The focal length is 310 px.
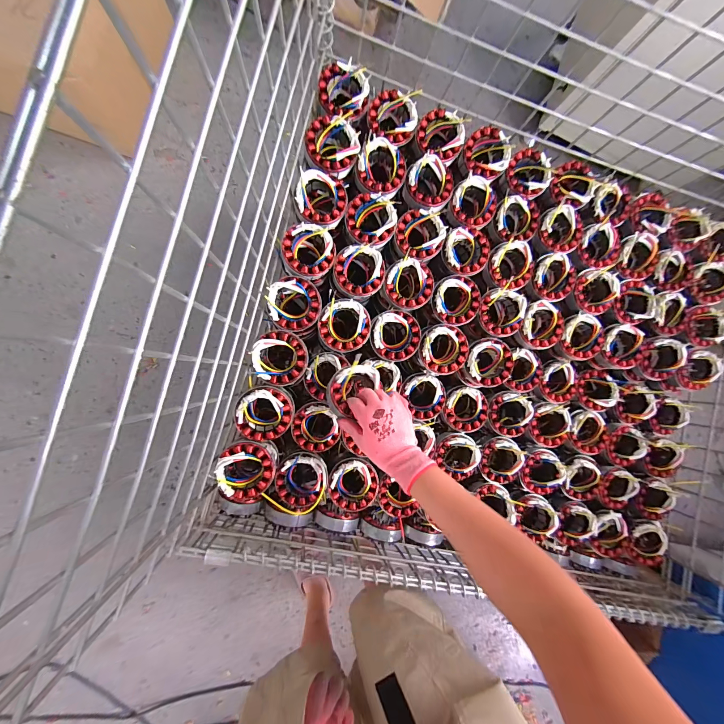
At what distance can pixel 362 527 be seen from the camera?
0.583 m

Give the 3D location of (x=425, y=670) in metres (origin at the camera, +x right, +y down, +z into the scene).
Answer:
(0.101, 0.493, 0.493)

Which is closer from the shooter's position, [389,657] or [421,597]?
[389,657]

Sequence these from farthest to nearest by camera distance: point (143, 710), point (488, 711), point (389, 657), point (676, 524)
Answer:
1. point (143, 710)
2. point (676, 524)
3. point (389, 657)
4. point (488, 711)

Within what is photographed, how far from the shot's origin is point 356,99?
1.646ft

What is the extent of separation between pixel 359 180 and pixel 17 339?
0.946 metres

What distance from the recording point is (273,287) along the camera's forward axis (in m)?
0.477

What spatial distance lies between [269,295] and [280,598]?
0.909 meters

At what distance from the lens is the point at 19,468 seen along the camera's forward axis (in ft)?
2.781

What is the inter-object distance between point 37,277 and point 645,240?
1.403m

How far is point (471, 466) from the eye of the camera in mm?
569

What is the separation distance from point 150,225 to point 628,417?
130.8cm

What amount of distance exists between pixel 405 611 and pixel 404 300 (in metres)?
0.579

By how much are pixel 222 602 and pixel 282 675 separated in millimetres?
371

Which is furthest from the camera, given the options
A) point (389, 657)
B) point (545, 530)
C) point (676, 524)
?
point (676, 524)

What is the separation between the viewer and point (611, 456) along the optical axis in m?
0.632

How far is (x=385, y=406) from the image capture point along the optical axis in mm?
423

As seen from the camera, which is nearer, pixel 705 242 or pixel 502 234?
pixel 502 234

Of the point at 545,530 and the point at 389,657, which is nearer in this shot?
the point at 389,657

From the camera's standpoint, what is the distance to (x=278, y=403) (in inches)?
18.52

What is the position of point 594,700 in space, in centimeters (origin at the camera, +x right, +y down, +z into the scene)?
(15.2, 22.2, 20.2)

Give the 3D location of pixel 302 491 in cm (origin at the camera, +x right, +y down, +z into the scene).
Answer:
(-10.4, 22.7, 53.8)

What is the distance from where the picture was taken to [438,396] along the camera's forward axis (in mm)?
569
